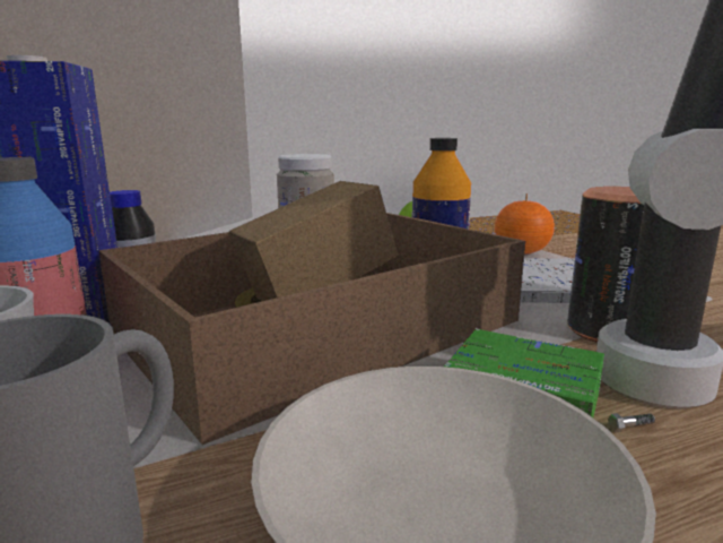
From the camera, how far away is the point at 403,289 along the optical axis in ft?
1.206

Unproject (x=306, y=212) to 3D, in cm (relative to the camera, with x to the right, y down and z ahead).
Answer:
(-4.4, -4.8, 41.5)

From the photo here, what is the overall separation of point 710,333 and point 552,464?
28.3 cm

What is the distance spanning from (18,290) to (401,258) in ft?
1.211

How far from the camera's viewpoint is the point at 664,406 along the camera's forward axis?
0.329 m

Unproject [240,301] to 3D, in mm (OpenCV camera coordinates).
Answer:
(-105, 26, 444)

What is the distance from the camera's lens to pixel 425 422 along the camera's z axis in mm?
295

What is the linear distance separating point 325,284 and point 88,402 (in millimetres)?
248

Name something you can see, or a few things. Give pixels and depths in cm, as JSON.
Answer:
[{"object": "mug", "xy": [72, 430], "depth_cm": 17.9}, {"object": "bolt", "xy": [633, 421], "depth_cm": 30.5}, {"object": "box", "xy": [316, 241], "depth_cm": 40.6}]

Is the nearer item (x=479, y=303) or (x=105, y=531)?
(x=105, y=531)

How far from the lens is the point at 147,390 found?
352 mm

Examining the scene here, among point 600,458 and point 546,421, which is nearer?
point 600,458

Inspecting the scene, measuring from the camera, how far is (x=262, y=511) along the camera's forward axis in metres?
0.196

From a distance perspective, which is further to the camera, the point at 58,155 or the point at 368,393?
the point at 58,155

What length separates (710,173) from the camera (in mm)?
290

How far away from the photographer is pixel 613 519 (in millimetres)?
210

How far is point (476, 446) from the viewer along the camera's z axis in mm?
281

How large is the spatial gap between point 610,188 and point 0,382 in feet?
1.413
